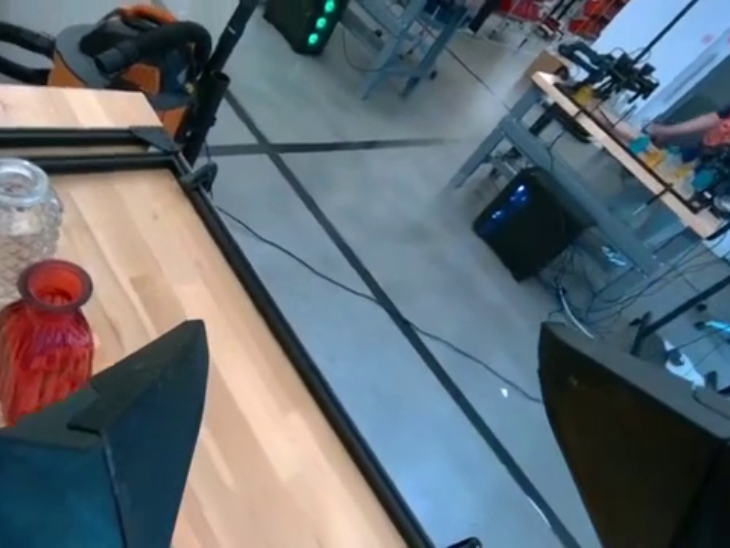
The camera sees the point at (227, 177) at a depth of 7.0 ft.
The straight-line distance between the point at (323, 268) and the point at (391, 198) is 2.7 ft.
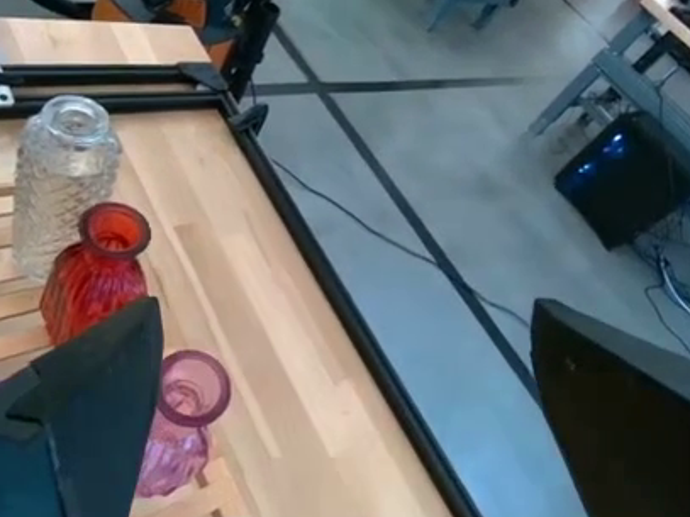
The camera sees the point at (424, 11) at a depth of 11.2 ft.
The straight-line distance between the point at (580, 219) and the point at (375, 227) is 4.2 ft.
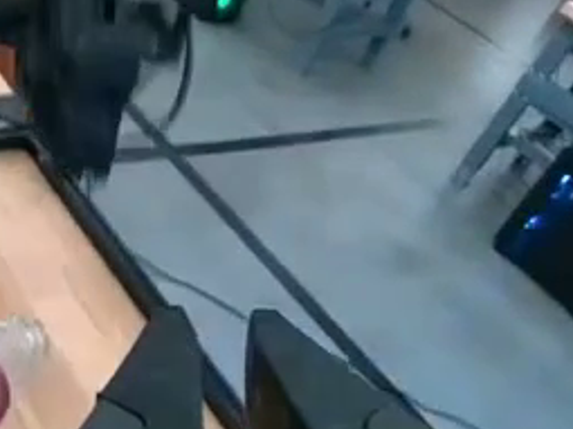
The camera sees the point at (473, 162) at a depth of 10.6 ft.
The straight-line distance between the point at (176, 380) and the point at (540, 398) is 8.1 ft.
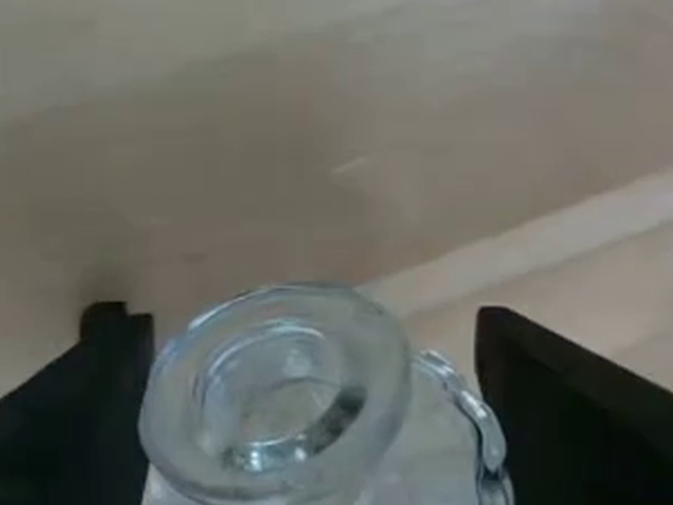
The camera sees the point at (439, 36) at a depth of 0.4 ft.
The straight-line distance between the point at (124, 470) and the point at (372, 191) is 0.2 ft.
